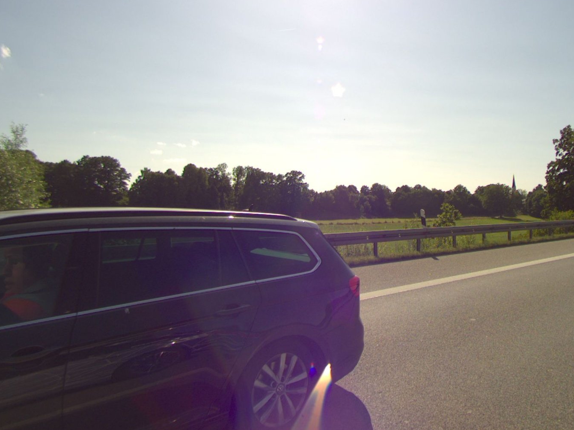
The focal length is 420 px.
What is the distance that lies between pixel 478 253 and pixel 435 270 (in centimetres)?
376

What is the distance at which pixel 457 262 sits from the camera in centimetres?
1016

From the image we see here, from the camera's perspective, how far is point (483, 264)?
9954 millimetres

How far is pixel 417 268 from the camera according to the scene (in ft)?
30.4

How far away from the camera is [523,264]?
1027cm

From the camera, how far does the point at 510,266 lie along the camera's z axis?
9932mm

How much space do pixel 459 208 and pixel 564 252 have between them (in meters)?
15.6

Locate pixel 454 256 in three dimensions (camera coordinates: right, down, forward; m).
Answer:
(4.55, 1.08, 11.26)

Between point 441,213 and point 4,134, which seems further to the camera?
point 441,213

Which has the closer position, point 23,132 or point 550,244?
point 23,132

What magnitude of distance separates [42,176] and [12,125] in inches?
88.0

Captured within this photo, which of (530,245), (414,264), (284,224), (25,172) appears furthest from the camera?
(530,245)

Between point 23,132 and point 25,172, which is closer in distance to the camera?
point 25,172

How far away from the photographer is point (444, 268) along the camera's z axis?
30.2 ft

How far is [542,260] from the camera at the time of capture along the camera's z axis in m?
10.4

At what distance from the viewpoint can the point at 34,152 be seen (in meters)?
12.2

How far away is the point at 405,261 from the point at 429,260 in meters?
0.63

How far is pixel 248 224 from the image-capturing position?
2.80m

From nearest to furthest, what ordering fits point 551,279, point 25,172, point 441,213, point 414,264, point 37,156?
1. point 551,279
2. point 414,264
3. point 25,172
4. point 37,156
5. point 441,213

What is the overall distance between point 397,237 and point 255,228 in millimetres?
9431

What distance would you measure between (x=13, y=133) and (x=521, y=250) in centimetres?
1507

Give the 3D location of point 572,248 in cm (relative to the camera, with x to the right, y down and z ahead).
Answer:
(936, 105, 1333)

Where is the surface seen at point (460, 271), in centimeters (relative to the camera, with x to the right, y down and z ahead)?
(371, 116, 887)
